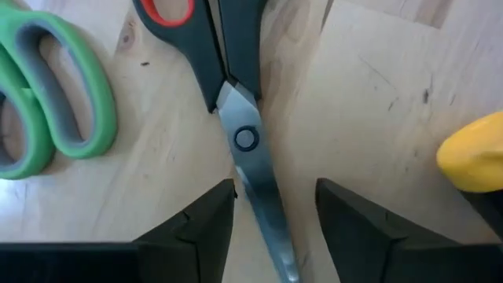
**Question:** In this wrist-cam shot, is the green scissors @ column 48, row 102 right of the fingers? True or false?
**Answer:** False.

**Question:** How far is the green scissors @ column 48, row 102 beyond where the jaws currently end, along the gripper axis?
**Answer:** About 16 millimetres.

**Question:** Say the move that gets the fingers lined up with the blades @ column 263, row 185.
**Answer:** Left: 6 millimetres and up: 4 millimetres.

